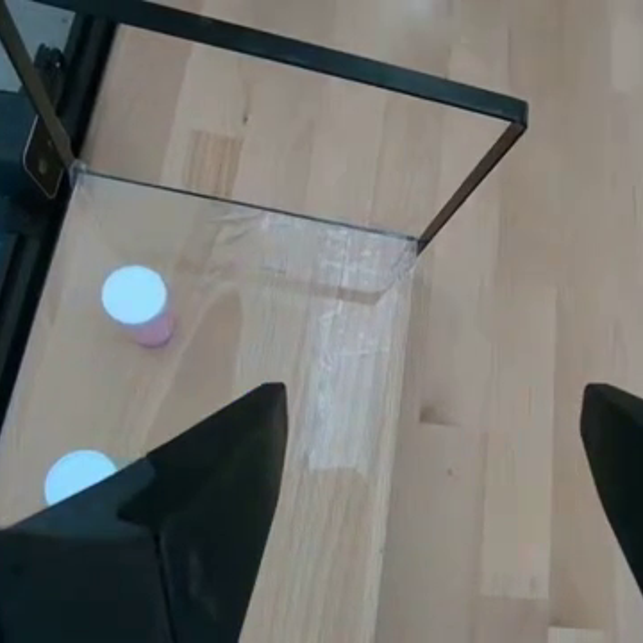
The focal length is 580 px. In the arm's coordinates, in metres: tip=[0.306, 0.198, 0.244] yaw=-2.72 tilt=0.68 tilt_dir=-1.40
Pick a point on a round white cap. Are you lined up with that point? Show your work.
Round white cap: pixel (134, 293)
Spot straight below the gripper: (316, 469)
Offset right in the picture: about -0.087 m
Offset up in the picture: about 0.069 m
Picture right, in the arm's axes = (cos(yaw), sin(yaw)) = (cos(-2.72), sin(-2.72)) = (-0.912, -0.409)
Picture up, in the arm's axes = (-sin(yaw), cos(yaw)) = (0.409, -0.912)
Move = offset right * picture right + offset up * picture up = -0.087 * (-0.912, -0.409) + 0.069 * (0.409, -0.912) = (0.108, -0.027) m
New position = tip + move = (0.306, 0.198) + (0.108, -0.027) = (0.414, 0.171) m
Distance to move = sqrt(0.108^2 + (-0.027)^2) = 0.111 m
Lined up (within 0.02 m)? 0.111 >= 0.02, so no
